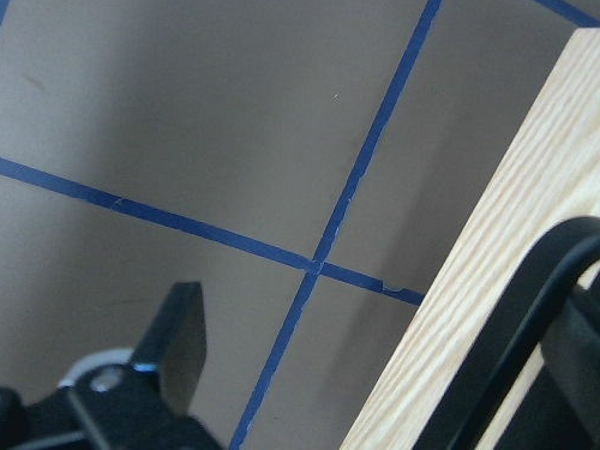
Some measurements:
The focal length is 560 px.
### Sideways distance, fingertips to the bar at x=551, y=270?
right by 0.042 m

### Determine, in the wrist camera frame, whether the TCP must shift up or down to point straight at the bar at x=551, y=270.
up

